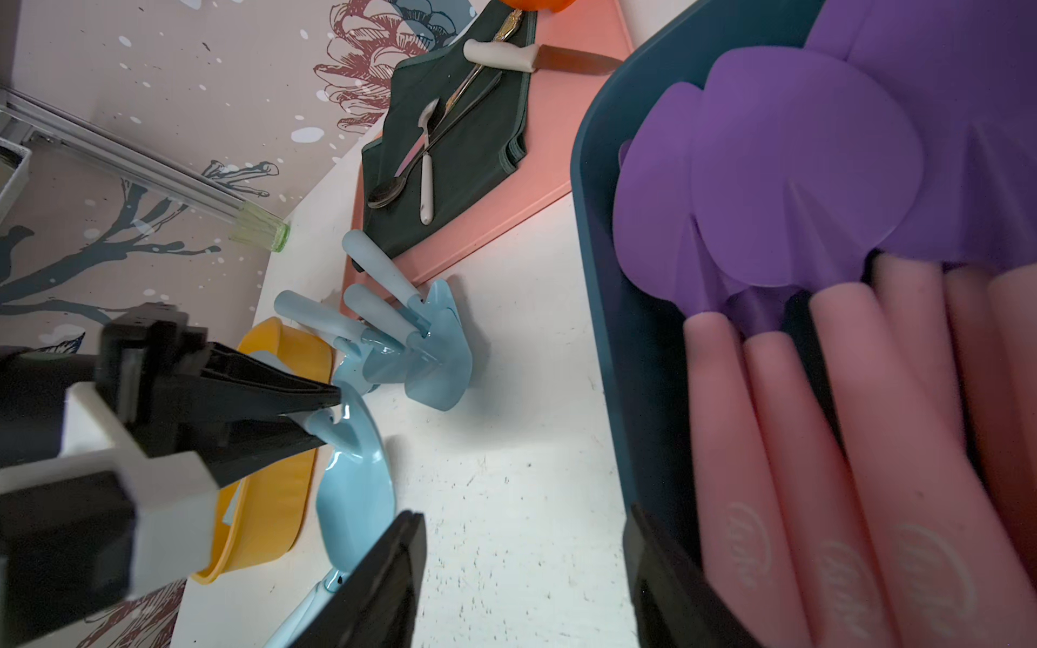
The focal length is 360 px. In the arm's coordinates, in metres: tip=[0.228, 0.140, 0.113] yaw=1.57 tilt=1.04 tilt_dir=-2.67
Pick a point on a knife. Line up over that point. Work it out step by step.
Knife: at (495, 55)
Spot straight below the gripper: (660, 511)
Offset right in the picture ≈ -0.092 m
Offset up in the picture ≈ 0.362 m
Picture right, in the arm's axes = (cos(yaw), sin(yaw)) = (cos(1.57), sin(1.57)) = (0.001, 1.000)
Picture up, in the arm's axes = (-sin(yaw), cos(yaw)) = (-1.000, 0.001)
Move = offset right * picture right + offset up * picture up = -0.092 * (0.001, 1.000) + 0.362 * (-1.000, 0.001) = (-0.362, -0.092) m
Target = tip + move = (0.228, 0.140) + (-0.362, -0.092) = (-0.134, 0.048) m
Distance to move = sqrt((-0.362)^2 + (-0.092)^2) = 0.374 m
Lined up to begin with (within 0.02 m)? 0.374 >= 0.02, so no
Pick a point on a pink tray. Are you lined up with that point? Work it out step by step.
Pink tray: at (588, 28)
Spot straight below the gripper: (660, 511)
Offset right in the picture ≈ -0.005 m
Offset up in the picture ≈ 0.333 m
Picture right, in the arm's axes = (cos(yaw), sin(yaw)) = (cos(1.57), sin(1.57)) = (0.001, 1.000)
Picture up, in the arm's axes = (-sin(yaw), cos(yaw)) = (-1.000, 0.001)
Move = offset right * picture right + offset up * picture up = -0.005 * (0.001, 1.000) + 0.333 * (-1.000, 0.001) = (-0.333, -0.005) m
Target = tip + move = (0.228, 0.140) + (-0.333, -0.005) = (-0.105, 0.135) m
Distance to move = sqrt((-0.333)^2 + (-0.005)^2) = 0.333 m
Lined up (within 0.02 m)? 0.333 >= 0.02, so no
